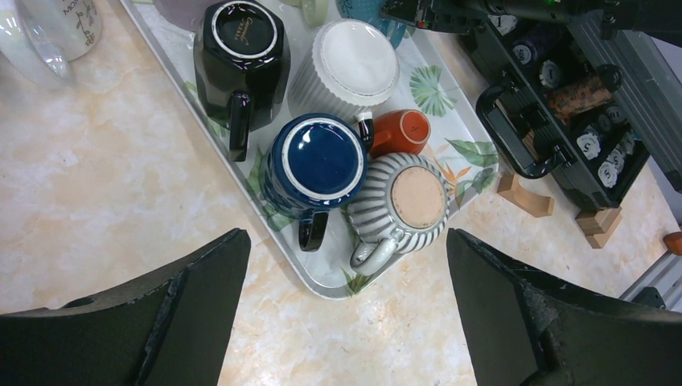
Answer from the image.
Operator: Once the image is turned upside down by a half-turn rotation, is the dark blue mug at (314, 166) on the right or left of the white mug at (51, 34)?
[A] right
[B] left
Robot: B
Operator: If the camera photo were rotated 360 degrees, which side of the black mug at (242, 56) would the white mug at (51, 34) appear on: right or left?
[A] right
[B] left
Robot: B
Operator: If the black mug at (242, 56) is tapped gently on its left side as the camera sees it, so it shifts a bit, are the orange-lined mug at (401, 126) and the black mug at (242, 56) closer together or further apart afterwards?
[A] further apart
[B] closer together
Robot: B
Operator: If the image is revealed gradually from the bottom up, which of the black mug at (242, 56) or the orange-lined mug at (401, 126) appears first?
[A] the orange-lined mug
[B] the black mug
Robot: A
